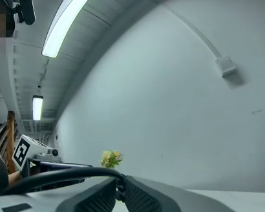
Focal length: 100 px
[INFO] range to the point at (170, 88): 63.2 cm
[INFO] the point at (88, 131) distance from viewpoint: 117.7 cm
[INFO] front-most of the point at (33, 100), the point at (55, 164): the point at (55, 164)
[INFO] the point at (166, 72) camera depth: 66.5 cm
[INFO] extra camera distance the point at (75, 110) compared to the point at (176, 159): 100.2 cm
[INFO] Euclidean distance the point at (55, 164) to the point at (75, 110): 163.2 cm
